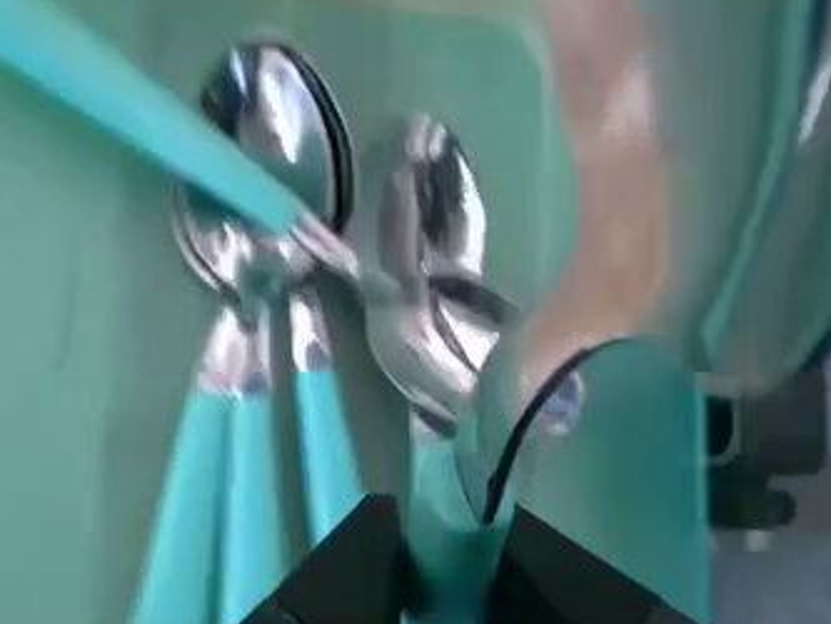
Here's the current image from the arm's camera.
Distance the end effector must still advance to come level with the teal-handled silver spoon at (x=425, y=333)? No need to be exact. 9 cm.
